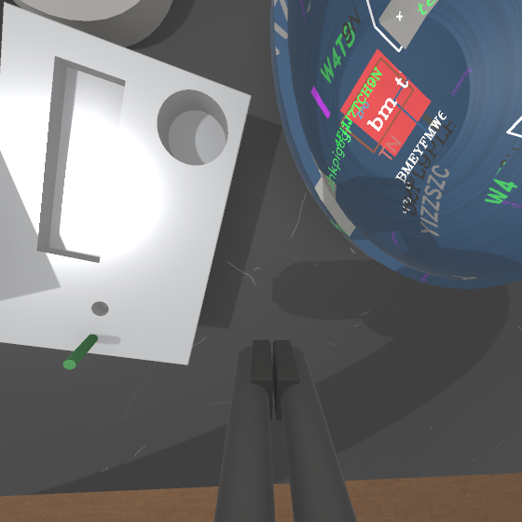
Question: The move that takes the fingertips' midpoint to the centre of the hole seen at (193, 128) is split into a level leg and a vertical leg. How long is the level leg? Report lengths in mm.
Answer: 89

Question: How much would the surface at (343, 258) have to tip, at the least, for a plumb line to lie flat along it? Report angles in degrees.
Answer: 90

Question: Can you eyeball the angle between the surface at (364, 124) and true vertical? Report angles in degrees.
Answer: 90

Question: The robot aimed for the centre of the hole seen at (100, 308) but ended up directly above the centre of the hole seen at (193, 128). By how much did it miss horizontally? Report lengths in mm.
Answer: 100

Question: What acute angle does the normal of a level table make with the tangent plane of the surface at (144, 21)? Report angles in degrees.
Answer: 0

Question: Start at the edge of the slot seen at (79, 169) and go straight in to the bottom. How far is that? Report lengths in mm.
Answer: 9

